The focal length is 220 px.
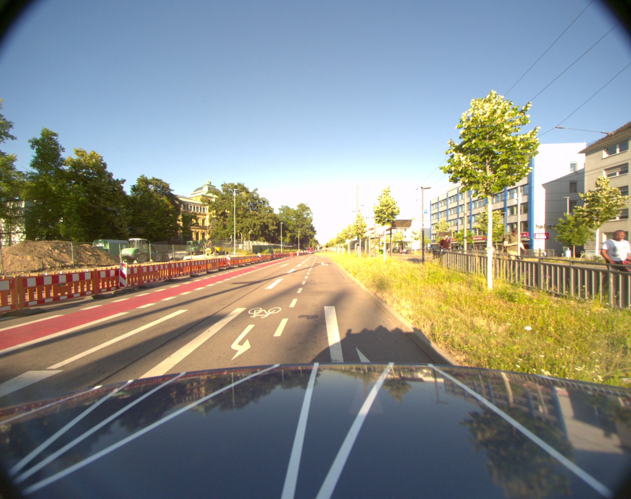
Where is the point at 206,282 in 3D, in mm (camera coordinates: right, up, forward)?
(-6327, -1736, 12674)

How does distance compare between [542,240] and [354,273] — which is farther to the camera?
[542,240]

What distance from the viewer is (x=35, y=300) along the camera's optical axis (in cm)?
839

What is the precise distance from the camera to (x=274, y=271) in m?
17.3

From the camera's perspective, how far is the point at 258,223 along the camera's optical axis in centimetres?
6581

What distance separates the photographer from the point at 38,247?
15719 mm

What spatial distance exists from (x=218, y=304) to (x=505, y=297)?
26.6 feet

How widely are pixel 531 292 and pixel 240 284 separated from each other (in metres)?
10.9

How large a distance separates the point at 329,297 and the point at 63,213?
4388cm

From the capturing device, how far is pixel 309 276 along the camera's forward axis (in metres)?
13.4

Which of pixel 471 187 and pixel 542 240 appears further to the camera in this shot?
pixel 542 240

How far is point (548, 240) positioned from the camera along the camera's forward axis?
38645 mm

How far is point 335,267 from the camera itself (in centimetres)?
1887

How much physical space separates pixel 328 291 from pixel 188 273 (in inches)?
426

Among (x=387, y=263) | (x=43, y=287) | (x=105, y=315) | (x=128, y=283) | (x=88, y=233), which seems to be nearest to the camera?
(x=105, y=315)

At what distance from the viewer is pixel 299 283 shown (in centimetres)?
1108

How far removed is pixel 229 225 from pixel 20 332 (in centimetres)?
6368

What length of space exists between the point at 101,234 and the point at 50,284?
38825 mm

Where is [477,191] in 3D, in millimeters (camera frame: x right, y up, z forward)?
(4058, 1521, 5596)

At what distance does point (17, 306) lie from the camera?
293 inches

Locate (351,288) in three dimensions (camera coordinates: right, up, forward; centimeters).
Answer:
(143, -150, 905)

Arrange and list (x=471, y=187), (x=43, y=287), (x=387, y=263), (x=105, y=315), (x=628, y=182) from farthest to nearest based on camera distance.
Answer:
(x=628, y=182) > (x=387, y=263) > (x=43, y=287) > (x=105, y=315) > (x=471, y=187)

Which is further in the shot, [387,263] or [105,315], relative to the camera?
[387,263]
